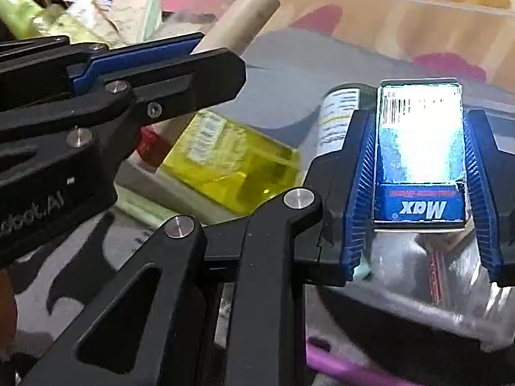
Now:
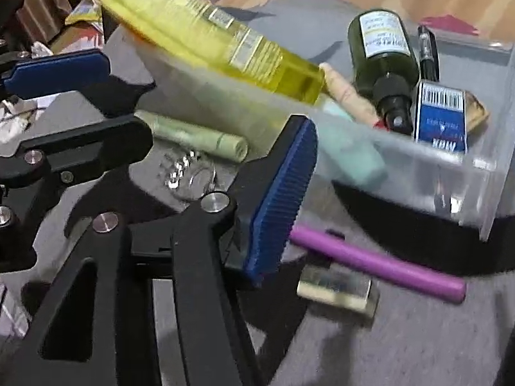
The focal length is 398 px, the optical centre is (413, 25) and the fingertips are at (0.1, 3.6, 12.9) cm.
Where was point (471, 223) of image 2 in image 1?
[472, 336]
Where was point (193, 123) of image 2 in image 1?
[161, 205]
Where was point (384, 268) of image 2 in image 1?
[373, 383]
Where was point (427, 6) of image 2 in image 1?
[425, 43]
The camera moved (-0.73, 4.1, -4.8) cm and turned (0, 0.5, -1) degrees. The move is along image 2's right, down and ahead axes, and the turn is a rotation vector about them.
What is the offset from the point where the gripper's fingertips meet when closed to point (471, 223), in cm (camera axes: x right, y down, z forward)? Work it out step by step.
In image 1: (472, 336)
Lens distortion: too large to triangulate
Estimated depth ≈ 18.8 cm
Right of the camera ≈ 3.0 cm
Down from the camera ≈ 10.4 cm
From the fingertips = (right, down, depth) − fingertips = (3.0, 10.4, 18.8) − (0.1, 3.6, 12.9) = (2.9, 6.8, 5.9) cm
Would the fingertips close on that exact spot? no
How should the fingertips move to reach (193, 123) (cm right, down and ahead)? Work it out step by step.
In image 1: (161, 205)
Lens distortion: too large to triangulate
Estimated depth ≈ 25.4 cm
Right of the camera ≈ -16.2 cm
Down from the camera ≈ 7.2 cm
From the fingertips = (right, down, depth) − fingertips = (-16.2, 7.2, 25.4) − (0.1, 3.6, 12.9) = (-16.3, 3.6, 12.5) cm
Would the fingertips close on that exact spot? no
